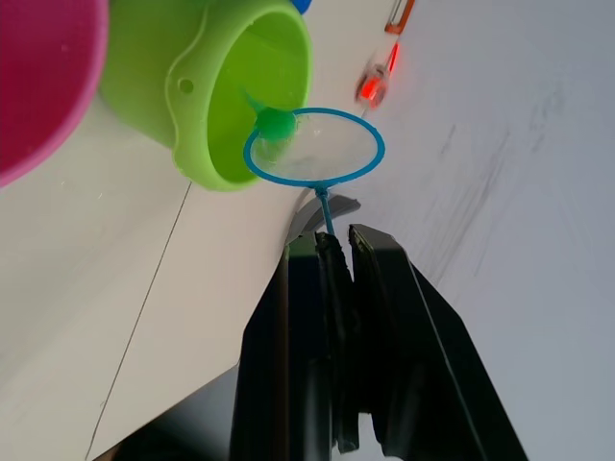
Let me know the depth of the green fish at (276, 124). (in inches) Just the number.
Answer:
7.5
Where along the depth axis is the spot at pixel (285, 117), counting from the camera, in inches? Just the number.
Answer:
7.6
Depth estimate for the spot at pixel (27, 411), please. (in inches) Just the number.
Answer:
12.0
So how far away from us is the spot at pixel (43, 372) in this picture, in inches? Just the number.
Answer:
11.9
How do the spot at pixel (283, 268) and the spot at pixel (464, 169) compare, which is closer to the camera?
Answer:
spot at pixel (283, 268)
How far into the scene is the spot at pixel (59, 394), counting from the camera, in inches? Just the number.
Answer:
13.0
